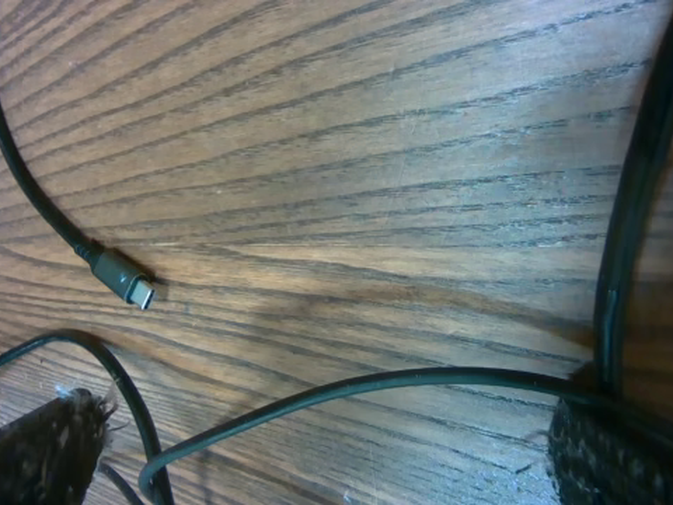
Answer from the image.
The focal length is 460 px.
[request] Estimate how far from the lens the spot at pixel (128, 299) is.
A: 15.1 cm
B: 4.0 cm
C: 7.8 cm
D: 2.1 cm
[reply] A
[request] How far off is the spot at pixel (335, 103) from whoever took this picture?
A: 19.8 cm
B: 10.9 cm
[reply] B
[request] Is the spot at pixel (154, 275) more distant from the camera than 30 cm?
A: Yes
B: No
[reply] B
